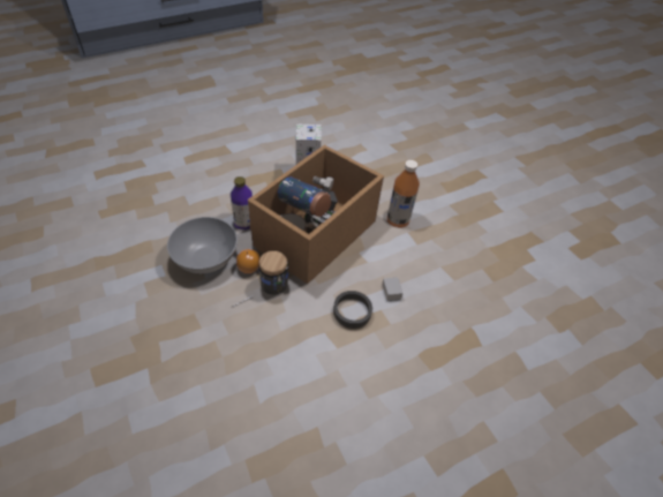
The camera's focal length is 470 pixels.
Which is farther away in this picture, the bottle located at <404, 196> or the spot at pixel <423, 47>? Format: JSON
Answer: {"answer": "spot at pixel <423, 47>"}
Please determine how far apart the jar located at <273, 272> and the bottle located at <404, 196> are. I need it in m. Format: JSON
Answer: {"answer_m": 0.4}
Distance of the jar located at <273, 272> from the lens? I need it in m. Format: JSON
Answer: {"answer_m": 1.1}
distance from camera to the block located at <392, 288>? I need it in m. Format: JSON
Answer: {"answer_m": 1.2}
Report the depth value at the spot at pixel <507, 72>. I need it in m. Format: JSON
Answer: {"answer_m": 2.0}
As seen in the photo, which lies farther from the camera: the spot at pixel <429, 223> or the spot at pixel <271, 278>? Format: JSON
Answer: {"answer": "spot at pixel <429, 223>"}
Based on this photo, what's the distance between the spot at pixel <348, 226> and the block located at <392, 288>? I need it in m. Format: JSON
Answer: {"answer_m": 0.2}
